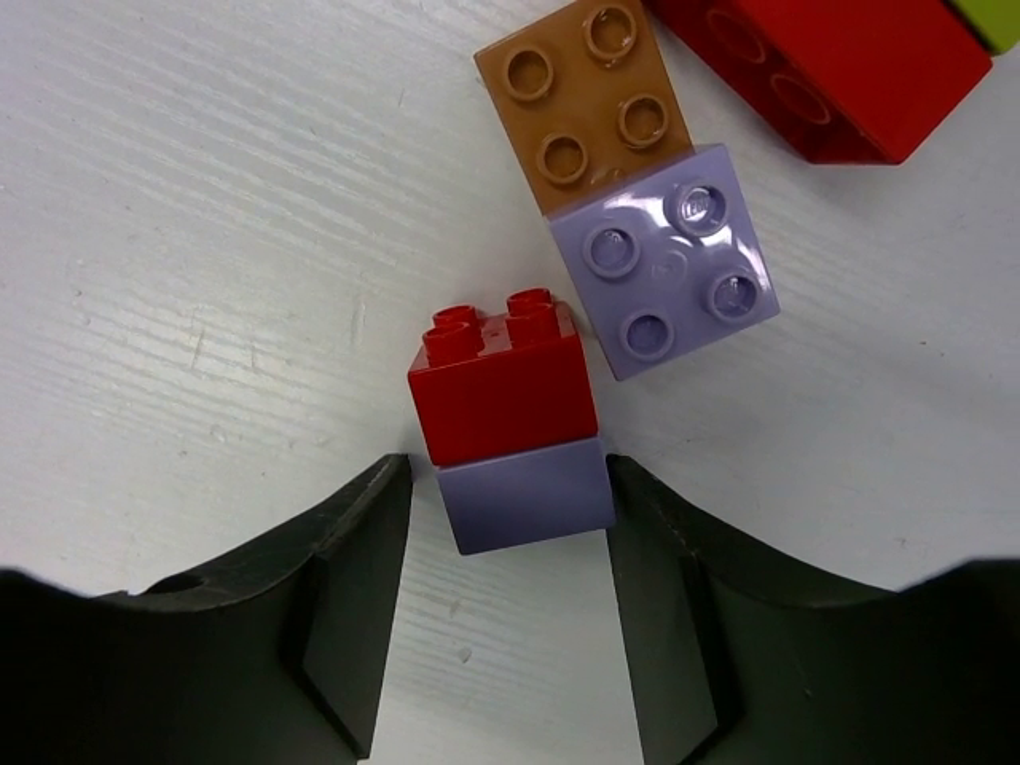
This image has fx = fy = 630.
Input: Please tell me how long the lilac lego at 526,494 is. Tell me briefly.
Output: 31 mm, roughly.
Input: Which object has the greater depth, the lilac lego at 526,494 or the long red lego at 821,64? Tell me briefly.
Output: The lilac lego is deeper.
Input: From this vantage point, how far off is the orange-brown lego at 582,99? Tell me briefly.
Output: Approximately 115 mm.
